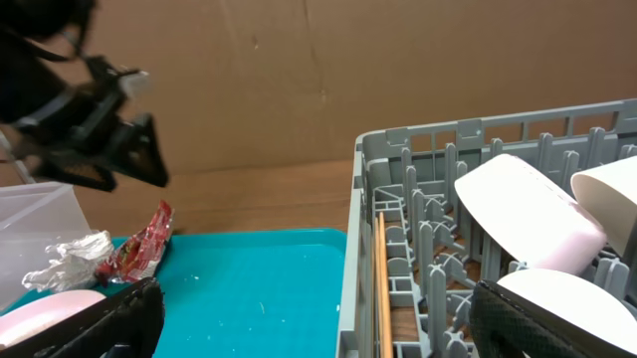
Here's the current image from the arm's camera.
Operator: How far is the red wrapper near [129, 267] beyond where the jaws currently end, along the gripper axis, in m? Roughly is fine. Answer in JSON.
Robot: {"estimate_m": 0.25}
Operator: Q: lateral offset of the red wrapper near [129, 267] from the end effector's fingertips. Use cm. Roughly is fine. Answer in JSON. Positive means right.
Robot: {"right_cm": -24}
